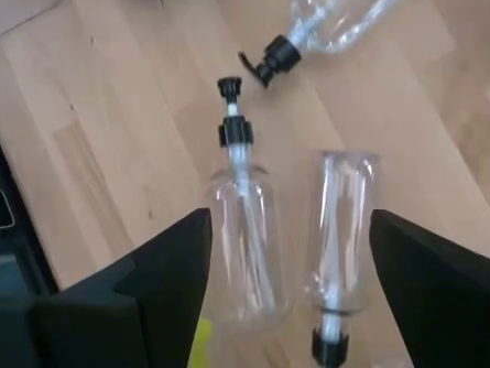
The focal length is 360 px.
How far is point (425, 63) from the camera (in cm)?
34.4
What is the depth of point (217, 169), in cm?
35.9
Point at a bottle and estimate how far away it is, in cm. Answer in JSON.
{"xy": [242, 264], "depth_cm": 31.0}
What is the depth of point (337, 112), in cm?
35.2
